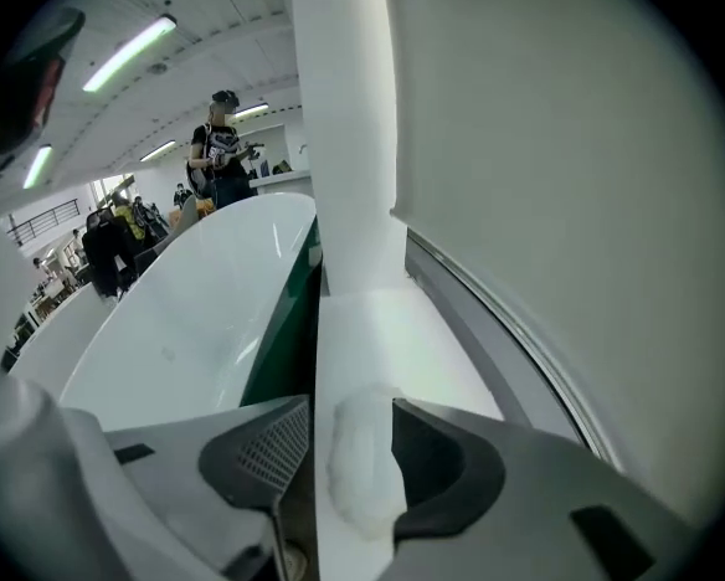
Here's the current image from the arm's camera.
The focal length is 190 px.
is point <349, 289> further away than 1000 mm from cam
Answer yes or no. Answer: No
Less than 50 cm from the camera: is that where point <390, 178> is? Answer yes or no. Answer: Yes
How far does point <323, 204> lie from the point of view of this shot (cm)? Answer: 37.9 cm or so.
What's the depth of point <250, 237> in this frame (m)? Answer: It's about 0.761 m away.
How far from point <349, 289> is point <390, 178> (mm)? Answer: Roughly 273 mm in a straight line.
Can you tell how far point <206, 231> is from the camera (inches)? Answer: That's 26.9 in.
